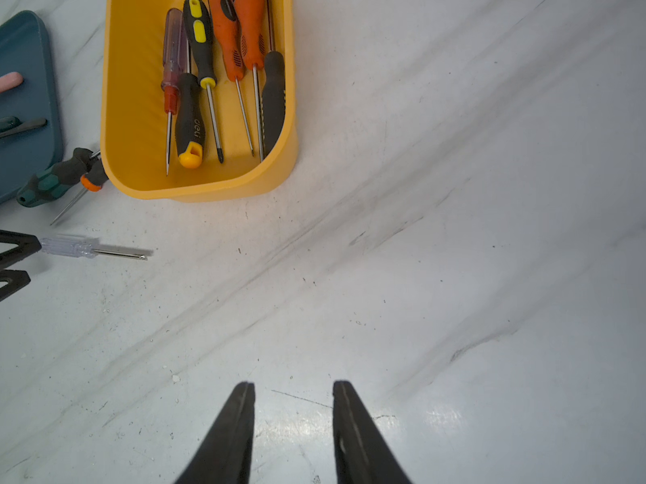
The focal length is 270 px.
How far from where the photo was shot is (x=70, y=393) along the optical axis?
25.7 centimetres

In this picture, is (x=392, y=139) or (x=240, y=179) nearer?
(x=240, y=179)

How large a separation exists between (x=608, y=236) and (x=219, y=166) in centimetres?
30.5

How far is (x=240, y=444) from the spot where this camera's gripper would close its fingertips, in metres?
0.03

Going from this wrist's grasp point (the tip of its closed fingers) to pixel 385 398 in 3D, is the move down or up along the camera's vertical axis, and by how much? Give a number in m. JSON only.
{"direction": "down", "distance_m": 0.063}

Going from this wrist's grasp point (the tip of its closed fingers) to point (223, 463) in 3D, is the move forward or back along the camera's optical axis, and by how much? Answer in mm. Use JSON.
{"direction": "back", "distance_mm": 36}

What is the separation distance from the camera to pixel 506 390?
208 mm

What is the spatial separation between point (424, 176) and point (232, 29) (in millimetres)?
216

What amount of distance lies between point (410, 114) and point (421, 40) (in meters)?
0.06

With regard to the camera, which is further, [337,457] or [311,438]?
[311,438]

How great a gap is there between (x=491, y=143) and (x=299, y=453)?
276mm

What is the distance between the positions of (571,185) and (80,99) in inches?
19.39

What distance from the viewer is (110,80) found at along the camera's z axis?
212mm

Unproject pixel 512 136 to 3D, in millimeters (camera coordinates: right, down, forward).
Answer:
(142, -75, 224)

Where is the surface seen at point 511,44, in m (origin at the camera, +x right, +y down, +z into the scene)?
(0.145, -0.144, 0.231)

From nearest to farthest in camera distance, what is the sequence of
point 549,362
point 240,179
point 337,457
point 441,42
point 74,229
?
point 337,457, point 240,179, point 549,362, point 441,42, point 74,229

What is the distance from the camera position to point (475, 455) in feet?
0.68

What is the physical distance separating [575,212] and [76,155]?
448 mm

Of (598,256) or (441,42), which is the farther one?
(441,42)

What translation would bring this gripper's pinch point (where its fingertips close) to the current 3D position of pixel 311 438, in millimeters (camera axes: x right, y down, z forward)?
(0, 99, 127)

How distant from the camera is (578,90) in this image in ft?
0.72

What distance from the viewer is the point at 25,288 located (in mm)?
279

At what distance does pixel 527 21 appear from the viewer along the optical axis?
0.756 ft

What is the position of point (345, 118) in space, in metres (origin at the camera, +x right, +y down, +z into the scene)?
(0.018, -0.101, 0.243)

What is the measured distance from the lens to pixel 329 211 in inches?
9.36

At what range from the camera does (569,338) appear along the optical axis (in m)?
0.21

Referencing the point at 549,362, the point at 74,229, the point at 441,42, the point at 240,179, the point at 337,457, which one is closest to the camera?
the point at 337,457
